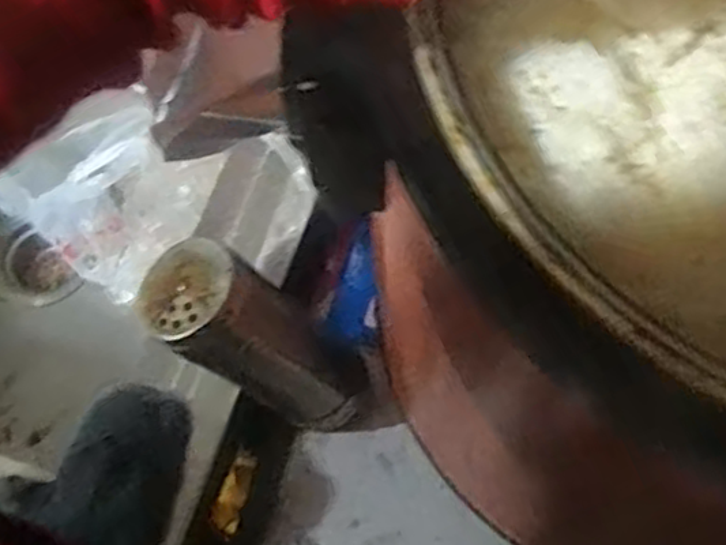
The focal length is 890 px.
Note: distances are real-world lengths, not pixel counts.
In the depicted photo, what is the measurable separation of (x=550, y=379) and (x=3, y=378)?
1.907 feet

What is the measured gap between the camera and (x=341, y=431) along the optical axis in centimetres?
59.5

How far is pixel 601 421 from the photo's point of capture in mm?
455

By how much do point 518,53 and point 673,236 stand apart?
9.3 centimetres

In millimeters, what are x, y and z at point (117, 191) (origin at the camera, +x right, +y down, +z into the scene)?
(-213, -71, 790)

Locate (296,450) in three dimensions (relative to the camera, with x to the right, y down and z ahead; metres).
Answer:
(-0.044, 0.117, 0.590)

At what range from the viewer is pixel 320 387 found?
0.552 m

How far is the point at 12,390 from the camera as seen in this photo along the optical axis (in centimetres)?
84.4

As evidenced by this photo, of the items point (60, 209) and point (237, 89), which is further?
point (60, 209)

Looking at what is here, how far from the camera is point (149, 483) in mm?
538

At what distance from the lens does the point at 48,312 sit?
2.870 feet

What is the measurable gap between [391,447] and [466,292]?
18.0 centimetres

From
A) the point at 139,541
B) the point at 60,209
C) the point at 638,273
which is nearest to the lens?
the point at 638,273

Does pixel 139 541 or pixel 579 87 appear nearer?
pixel 579 87

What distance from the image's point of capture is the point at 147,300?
0.491m

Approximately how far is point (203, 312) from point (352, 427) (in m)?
0.161

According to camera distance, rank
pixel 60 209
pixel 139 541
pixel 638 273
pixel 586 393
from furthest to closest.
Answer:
pixel 60 209
pixel 139 541
pixel 586 393
pixel 638 273

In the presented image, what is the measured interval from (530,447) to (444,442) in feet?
0.150

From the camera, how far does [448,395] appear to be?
1.554 ft

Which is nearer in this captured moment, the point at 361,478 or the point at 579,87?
the point at 579,87

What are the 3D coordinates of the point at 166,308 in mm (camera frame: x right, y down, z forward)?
(-104, 19, 482)

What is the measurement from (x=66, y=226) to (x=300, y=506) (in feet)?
1.128

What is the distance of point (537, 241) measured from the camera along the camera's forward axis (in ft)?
0.876
